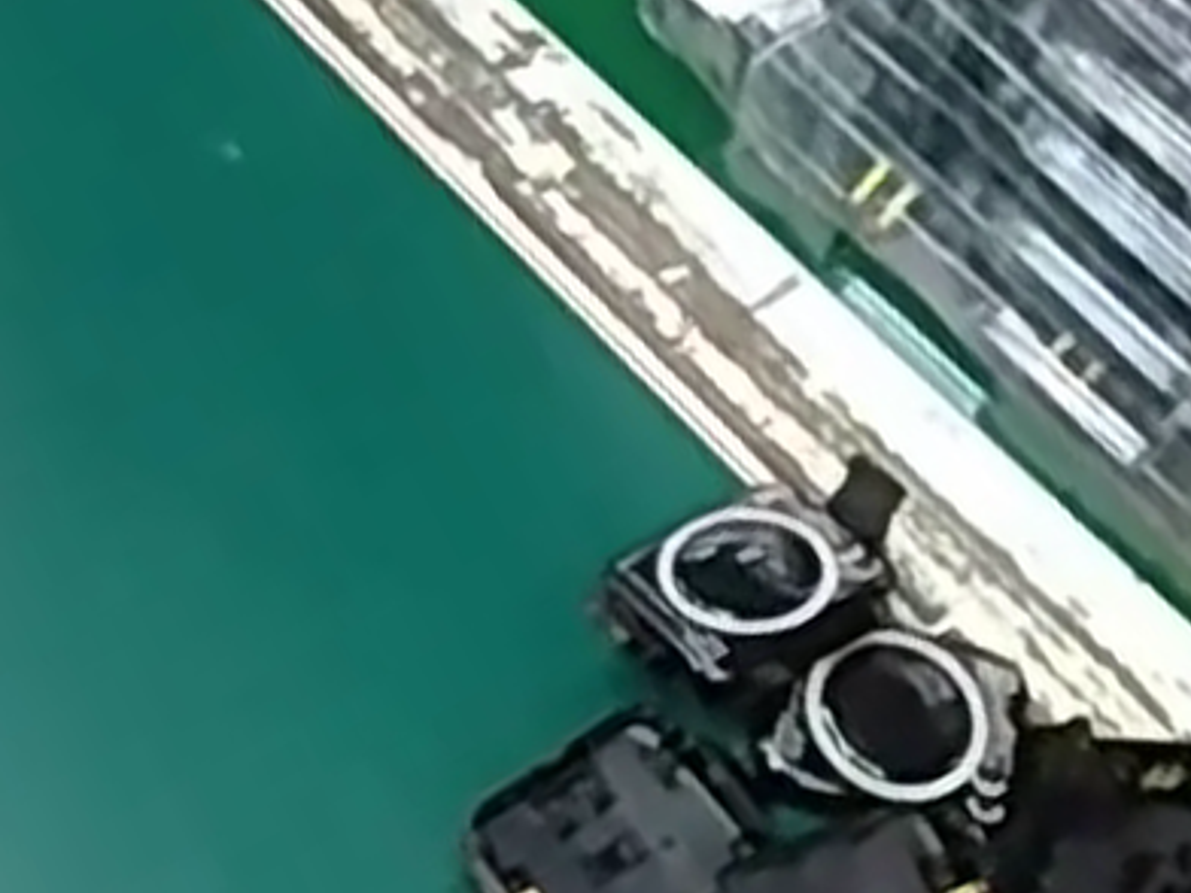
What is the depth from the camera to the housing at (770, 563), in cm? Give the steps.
Edge pixels: (623, 645), (902, 486)
True size across the view ≈ 5.2 cm
Apparent size = √((902 − 623)² + (645 − 486)²) = 321 px
Focal length ≈ 2150 px
Distance from the camera = focal length × true size ÷ apparent size = 2150 × 5.2 ÷ 321 = 34.8 cm
